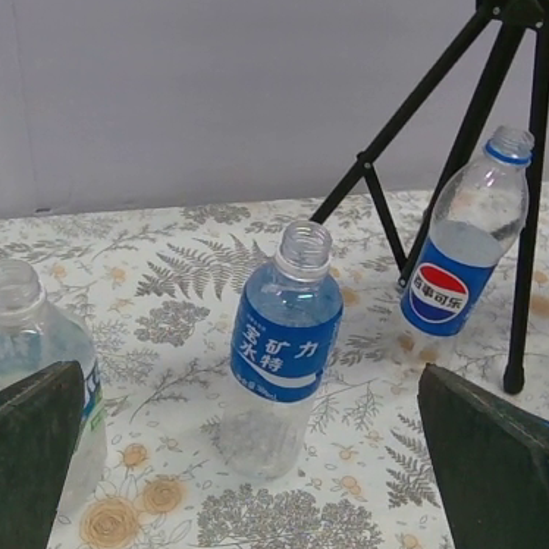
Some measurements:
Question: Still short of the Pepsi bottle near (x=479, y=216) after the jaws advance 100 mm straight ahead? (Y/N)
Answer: Y.

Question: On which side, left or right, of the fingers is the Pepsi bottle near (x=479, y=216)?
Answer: Right.

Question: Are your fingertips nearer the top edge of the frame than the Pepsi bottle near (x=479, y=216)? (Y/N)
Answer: N.

